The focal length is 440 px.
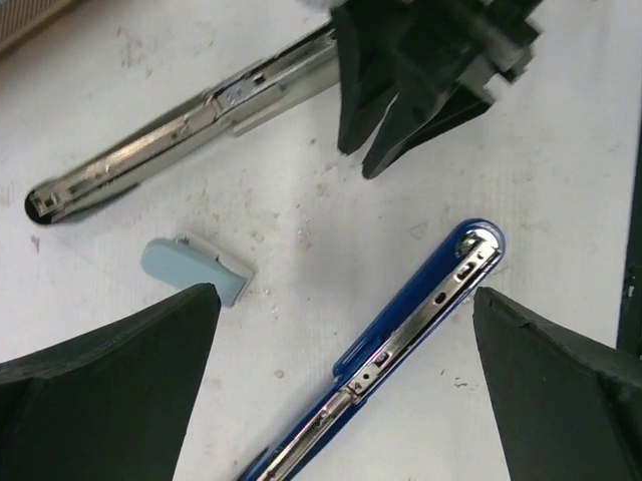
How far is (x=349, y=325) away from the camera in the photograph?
0.31 m

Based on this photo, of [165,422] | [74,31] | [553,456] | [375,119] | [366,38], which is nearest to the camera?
[553,456]

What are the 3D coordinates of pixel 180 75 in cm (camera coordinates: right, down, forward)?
(-9.6, -11.4, 30.9)

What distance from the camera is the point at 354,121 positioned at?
23.1 centimetres

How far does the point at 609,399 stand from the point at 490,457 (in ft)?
0.94

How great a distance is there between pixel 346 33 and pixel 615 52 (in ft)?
0.71

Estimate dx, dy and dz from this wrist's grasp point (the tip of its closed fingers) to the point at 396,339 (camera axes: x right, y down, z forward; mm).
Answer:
(41, 46, 130)

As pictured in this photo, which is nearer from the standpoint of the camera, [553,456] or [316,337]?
[553,456]

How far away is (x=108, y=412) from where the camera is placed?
8.9 cm

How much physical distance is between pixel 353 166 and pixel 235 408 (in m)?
0.20

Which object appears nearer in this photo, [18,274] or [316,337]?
[316,337]

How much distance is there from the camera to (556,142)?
0.28 metres

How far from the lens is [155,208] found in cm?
31.8

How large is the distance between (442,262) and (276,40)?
189mm

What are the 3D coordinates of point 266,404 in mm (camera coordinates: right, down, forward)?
(-39, 119, 319)

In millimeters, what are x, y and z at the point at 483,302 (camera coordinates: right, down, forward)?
(53, 20, 136)

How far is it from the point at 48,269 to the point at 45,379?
297 millimetres

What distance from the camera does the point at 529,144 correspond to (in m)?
0.29

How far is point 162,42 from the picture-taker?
1.014 ft

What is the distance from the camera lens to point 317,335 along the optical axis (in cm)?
31.1

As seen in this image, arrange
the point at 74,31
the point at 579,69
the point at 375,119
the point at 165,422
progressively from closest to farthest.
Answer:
the point at 165,422 < the point at 375,119 < the point at 579,69 < the point at 74,31

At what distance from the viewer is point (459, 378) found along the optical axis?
0.30 meters

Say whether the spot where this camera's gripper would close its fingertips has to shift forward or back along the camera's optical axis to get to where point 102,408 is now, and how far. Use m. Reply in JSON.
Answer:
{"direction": "back", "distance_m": 0.062}

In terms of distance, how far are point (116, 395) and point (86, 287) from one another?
26.7 centimetres

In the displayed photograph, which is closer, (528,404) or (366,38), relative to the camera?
(528,404)

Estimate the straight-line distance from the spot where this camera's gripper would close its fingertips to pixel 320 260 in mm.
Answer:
159

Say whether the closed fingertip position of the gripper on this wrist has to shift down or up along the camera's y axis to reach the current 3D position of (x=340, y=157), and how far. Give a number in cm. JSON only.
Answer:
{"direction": "up", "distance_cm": 7.6}
